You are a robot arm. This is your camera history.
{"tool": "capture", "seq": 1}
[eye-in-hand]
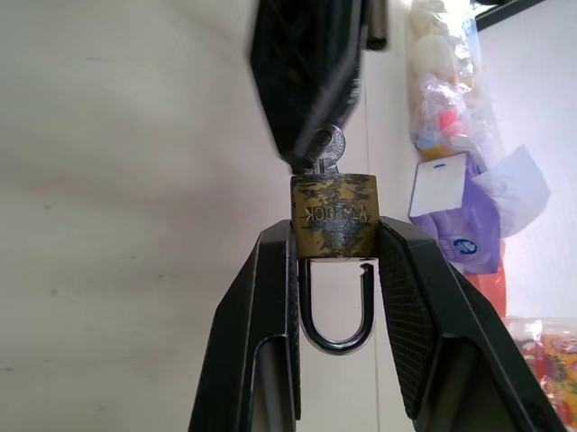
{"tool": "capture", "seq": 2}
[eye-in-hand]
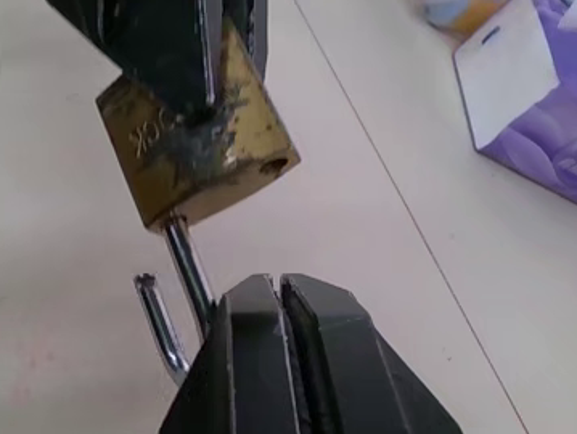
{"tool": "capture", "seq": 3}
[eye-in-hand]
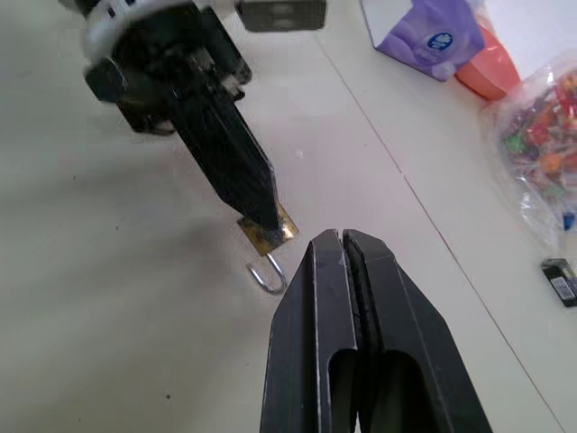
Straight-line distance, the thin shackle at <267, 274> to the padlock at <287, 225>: 27 mm.
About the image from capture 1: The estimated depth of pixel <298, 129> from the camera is 93 mm.
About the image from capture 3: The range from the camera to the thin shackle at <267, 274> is 181 mm.
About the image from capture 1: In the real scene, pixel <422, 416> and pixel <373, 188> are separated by 54 mm, point to point.
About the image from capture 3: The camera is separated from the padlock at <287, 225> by 183 mm.
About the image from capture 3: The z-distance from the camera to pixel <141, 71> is 145 mm.
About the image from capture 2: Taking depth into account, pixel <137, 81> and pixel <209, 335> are 41 mm apart.
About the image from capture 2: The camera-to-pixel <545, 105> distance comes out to 344 mm.
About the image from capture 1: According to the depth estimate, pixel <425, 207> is 360 mm from the camera.
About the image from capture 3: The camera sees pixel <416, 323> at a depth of 62 mm.
